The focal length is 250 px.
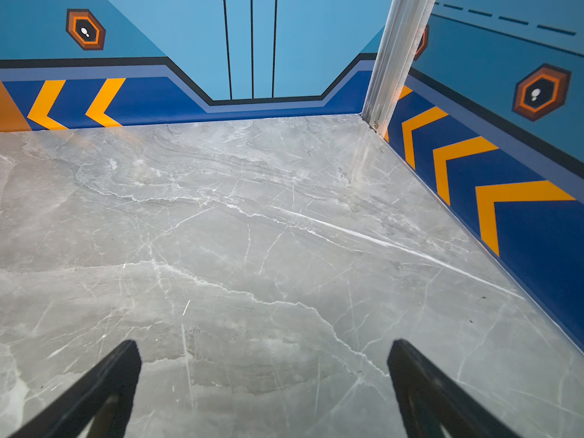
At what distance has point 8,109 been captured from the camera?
0.329 m

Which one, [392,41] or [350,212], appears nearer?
[350,212]

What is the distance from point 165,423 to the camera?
0.464 ft

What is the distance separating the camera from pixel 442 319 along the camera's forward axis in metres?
0.207

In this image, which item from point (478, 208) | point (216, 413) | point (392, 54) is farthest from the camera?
point (392, 54)

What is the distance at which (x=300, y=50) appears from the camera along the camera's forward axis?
1.281ft

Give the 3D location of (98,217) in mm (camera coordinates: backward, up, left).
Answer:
(-234, 1, 198)

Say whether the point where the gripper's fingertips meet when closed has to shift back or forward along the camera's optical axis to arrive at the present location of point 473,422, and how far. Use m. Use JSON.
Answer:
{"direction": "back", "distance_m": 0.028}

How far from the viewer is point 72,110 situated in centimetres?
35.5

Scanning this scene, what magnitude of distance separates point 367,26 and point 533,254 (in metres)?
0.364

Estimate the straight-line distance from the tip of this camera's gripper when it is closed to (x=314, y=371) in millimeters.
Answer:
93

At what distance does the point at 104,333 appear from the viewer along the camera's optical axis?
16.7cm

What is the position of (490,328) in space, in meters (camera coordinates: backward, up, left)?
(-0.207, -0.079, -0.152)

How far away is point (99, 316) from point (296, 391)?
15.2 cm

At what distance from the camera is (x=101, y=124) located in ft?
1.241

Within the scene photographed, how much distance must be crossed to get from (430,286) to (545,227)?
0.147m

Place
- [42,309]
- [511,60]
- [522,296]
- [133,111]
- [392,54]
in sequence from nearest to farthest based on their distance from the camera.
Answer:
[42,309], [522,296], [511,60], [133,111], [392,54]

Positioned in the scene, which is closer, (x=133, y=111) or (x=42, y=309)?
(x=42, y=309)

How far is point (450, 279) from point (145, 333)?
0.838 feet

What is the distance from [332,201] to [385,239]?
0.223ft

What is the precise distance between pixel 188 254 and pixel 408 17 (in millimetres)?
437

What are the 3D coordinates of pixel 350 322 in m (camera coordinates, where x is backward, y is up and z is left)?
(-0.196, -0.075, -0.044)

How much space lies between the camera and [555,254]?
266 mm

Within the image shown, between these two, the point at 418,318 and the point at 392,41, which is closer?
the point at 418,318

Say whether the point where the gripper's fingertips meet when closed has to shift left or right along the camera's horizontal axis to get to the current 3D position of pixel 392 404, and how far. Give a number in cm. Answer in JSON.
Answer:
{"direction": "right", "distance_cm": 7.3}

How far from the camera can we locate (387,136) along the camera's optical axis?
0.481 meters

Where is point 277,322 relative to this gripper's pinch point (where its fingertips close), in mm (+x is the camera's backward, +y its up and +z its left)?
(-94, -26, 2)
